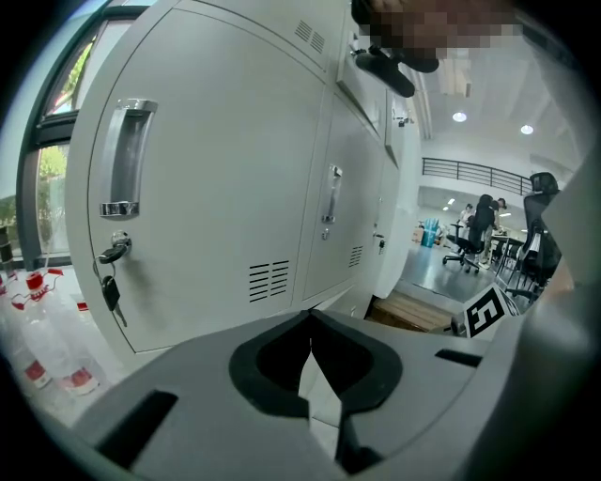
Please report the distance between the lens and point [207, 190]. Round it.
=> Looks like 5 inches.
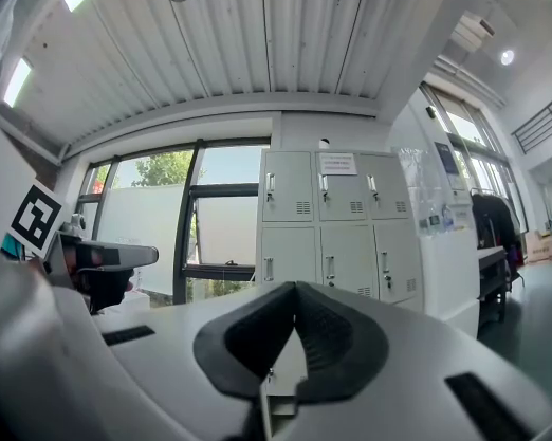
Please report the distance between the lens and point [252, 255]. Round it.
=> Looks like 56 inches.
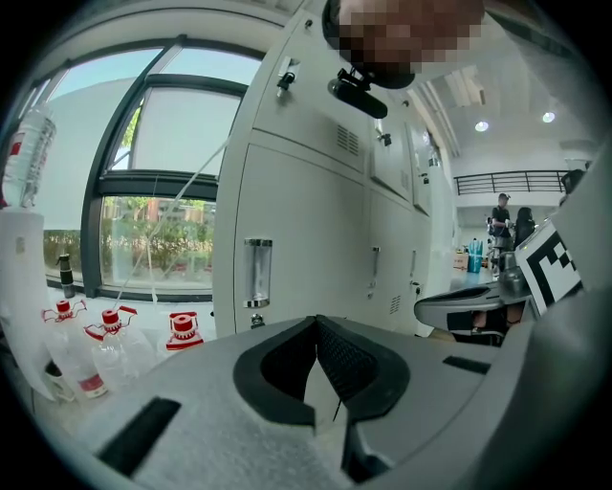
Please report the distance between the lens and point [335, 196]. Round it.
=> Looks like 11 inches.
